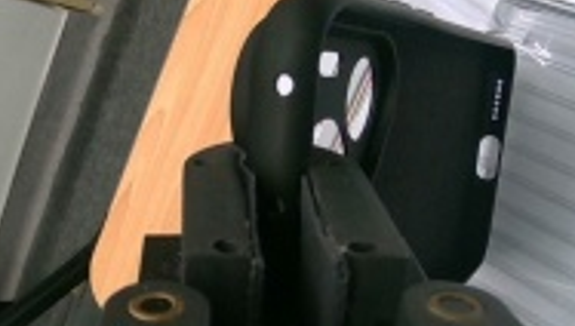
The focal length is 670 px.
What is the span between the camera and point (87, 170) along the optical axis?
55.19 inches

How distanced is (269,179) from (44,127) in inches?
55.40

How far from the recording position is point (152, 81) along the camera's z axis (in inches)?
51.17

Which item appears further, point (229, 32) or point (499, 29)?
point (229, 32)

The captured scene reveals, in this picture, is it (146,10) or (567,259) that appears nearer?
(567,259)

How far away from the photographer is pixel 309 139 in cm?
10.8

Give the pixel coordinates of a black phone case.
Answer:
(382,124)

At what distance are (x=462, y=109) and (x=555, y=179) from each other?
0.247ft

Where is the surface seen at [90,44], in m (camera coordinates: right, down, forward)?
(-0.426, -0.257, 1.403)

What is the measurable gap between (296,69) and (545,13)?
0.17m

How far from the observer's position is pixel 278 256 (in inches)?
3.94

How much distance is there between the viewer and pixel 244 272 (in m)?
0.08

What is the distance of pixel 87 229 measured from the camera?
139.2 centimetres

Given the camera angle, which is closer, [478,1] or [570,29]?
[570,29]

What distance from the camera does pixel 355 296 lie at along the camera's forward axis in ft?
0.26

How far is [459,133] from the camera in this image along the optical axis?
0.19 m

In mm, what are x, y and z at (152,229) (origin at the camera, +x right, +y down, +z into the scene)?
(-80, 39, 384)
